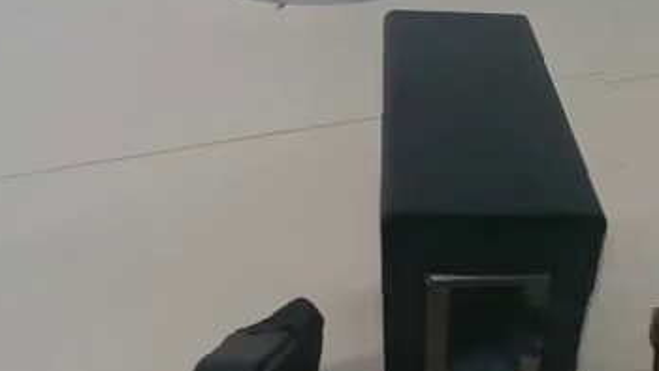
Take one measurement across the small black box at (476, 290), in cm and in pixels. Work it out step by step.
Actual span ~ 2.1 cm
Edges: (383, 290), (592, 290)
Apparent span = 592 - 383 = 209 px
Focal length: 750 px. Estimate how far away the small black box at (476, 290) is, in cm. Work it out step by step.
Depth = focal length * actual span / apparent span = 750 * 2.1 / 209 = 7.5 cm
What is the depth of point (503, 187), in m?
0.074
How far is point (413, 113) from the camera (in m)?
0.088
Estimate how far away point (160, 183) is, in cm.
17.4
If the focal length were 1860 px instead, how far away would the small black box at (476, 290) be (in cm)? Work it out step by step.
Depth = focal length * actual span / apparent span = 1860 * 2.1 / 209 = 18.7 cm
